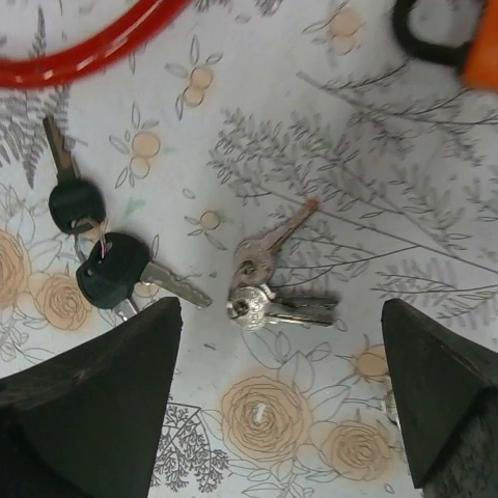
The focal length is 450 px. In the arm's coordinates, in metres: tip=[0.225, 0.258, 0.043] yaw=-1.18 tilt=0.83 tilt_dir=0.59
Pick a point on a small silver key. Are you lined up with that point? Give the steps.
Small silver key: pixel (255, 308)
Where the gripper would land if lowered straight down: (300, 292)
Gap right in the image ≈ -0.019 m
Gap up in the image ≈ -0.006 m
Image right, in the arm's axes = (cos(yaw), sin(yaw)) = (cos(-1.18), sin(-1.18)) = (0.381, -0.925)
Image up, in the arm's axes = (-sin(yaw), cos(yaw)) = (0.925, 0.381)
Move = gap right · image right + gap up · image up = -0.019 · (0.381, -0.925) + (-0.006) · (0.925, 0.381) = (-0.013, 0.015) m
Goal = tip + move = (0.225, 0.258) + (-0.013, 0.015) = (0.212, 0.273) m
Length of the move = √((-0.013)² + 0.015²) = 0.01985 m
Lined up (within 0.02 m)? 0.01985 < 0.02, so yes
